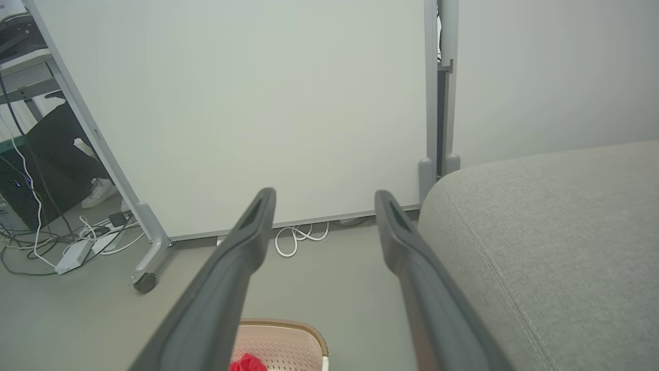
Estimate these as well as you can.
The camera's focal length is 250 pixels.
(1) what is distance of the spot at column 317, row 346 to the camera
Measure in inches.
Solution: 16.8 in.
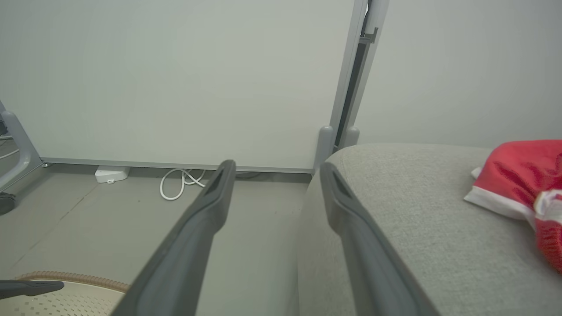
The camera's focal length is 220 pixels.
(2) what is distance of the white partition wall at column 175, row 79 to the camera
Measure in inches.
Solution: 21.9 in.
